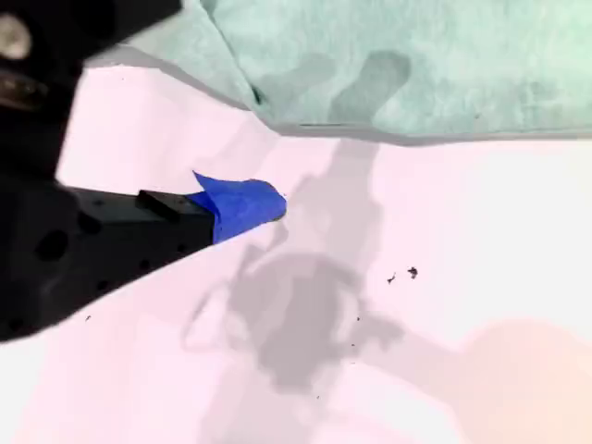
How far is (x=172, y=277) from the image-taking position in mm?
178

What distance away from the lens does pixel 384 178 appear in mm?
130

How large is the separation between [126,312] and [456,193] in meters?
0.16

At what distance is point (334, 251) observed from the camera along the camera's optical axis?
5.39 inches

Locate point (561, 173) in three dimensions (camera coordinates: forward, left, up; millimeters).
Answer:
(106, -64, 12)

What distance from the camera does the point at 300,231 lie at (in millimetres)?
145

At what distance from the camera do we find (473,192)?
0.12m

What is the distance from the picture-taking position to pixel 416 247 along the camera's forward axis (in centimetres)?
12.3

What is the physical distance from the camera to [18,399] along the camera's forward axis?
0.762 feet

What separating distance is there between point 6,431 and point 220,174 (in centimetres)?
22.4

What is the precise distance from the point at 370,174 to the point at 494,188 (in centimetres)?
3.8

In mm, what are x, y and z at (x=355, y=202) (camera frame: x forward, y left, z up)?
(134, -13, 4)

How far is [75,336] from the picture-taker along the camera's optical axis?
0.21m

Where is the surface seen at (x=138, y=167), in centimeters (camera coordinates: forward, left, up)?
(19.4, 8.6, 2.5)

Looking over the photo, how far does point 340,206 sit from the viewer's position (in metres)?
0.14

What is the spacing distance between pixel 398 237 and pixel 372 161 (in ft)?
0.10
